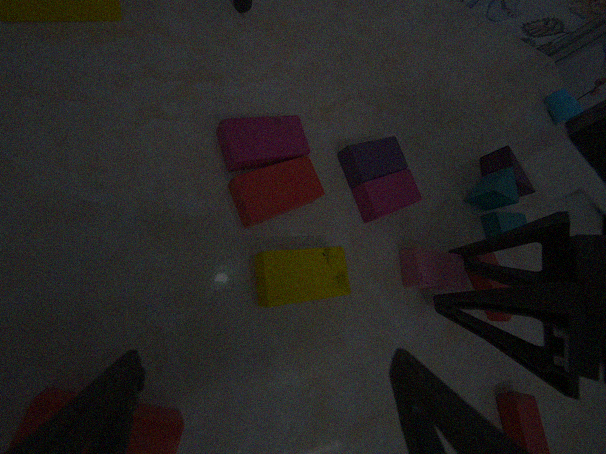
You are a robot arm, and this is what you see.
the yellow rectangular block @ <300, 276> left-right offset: 20 mm to the right
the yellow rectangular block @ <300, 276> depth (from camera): 155 mm
